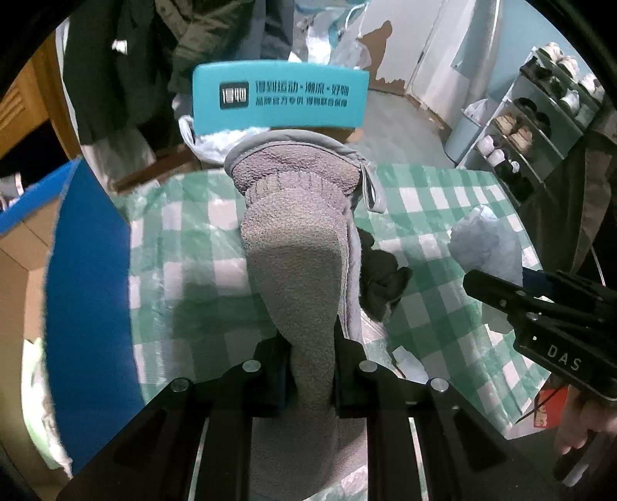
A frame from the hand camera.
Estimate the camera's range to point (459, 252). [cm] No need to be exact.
roughly 14 centimeters
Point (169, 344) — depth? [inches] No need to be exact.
roughly 6 inches
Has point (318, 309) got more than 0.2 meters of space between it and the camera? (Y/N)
N
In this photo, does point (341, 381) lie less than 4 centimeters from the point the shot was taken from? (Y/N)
N
